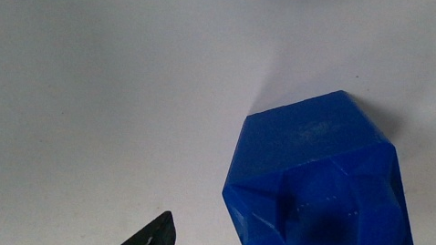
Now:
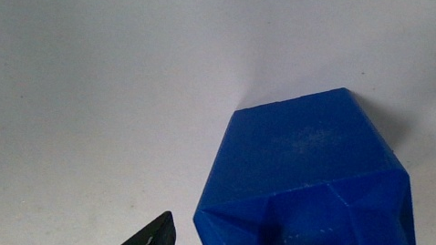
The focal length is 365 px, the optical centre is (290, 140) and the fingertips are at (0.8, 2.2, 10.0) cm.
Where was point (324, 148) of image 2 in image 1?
[326, 134]
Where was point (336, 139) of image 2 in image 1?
[335, 127]
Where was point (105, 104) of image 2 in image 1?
[134, 116]
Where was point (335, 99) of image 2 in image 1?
[333, 99]
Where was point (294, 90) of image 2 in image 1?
[298, 95]
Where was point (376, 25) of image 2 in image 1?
[366, 35]
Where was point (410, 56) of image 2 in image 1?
[398, 59]
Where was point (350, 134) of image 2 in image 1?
[347, 122]
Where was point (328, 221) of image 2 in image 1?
[332, 190]
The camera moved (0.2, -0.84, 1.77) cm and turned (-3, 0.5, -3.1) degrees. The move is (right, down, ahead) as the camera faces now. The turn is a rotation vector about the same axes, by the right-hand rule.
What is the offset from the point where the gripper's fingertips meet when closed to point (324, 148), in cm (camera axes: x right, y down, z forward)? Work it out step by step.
In image 1: (326, 134)
Lens distortion: small
With the camera's turn undone = (326, 134) rotated by (3, -0.5, 3.1) degrees = (324, 117)
Shift in y = 117 - 148 = -31 px
Pixels from centre = 117 - 140 = -23 px
Depth = (focal length · move down - pixels from centre · move ahead) / shift = (365 · (-0.84) - (-23) · 1.77) / (-31) = (-306.6 - (-40.71)) / (-31) = -265.89 / (-31) = 8.6 cm
Right of the camera = (x - centre x) · depth / focal length = (324 - 290) · 8.6 / 365 = 0.8 cm
Down from the camera = (y - centre y) · depth / focal length = (148 - 140) · 8.6 / 365 = 0.2 cm
Offset = (right, down, depth) - fingertips = (0.8, 0.2, 8.6) - (0.8, 2.2, 10.0) = (0.0, -2.0, -1.4) cm
Between the fingers? no
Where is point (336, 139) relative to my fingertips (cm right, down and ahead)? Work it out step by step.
In image 1: (335, 127)
Lens distortion: small
With the camera's turn undone = (335, 127) rotated by (3, -0.5, 3.1) degrees = (333, 110)
Shift in y = 110 - 139 = -29 px
Pixels from centre = 110 - 140 = -30 px
Depth = (focal length · move down - pixels from centre · move ahead) / shift = (365 · (-0.84) - (-30) · 1.77) / (-29) = (-306.6 - (-53.1)) / (-29) = -253.5 / (-29) = 8.7 cm
Right of the camera = (x - centre x) · depth / focal length = (336 - 290) · 8.7 / 365 = 1.1 cm
Down from the camera = (y - centre y) · depth / focal length = (139 - 140) · 8.7 / 365 = 0.0 cm
Offset = (right, down, depth) - fingertips = (1.1, 0.0, 8.7) - (0.8, 2.2, 10.0) = (0.3, -2.2, -1.3) cm
Between the fingers? no
